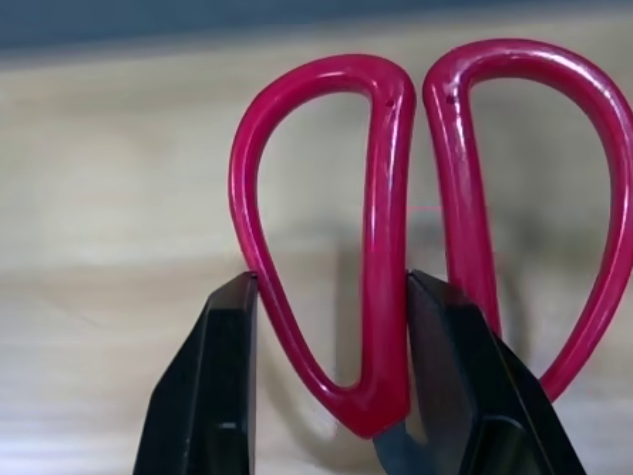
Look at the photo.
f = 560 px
distance camera the point at (504, 238)
Use cm.
About 16.1 centimetres.

Could you tell me how far apart the point at (463, 86) and the point at (441, 327) really are? Use cm.
About 5.7 centimetres.

camera to the point at (529, 406) distance pls
Use cm.
About 8.6 centimetres.

Give me the range from the camera to the point at (441, 327). Use cm.
About 10.6 centimetres.

what is distance of the point at (467, 132) to the camera
Use cm.
About 12.7 centimetres.

From where this photo was taken, how far away is the point at (623, 115)? Use cm.
About 12.4 centimetres.

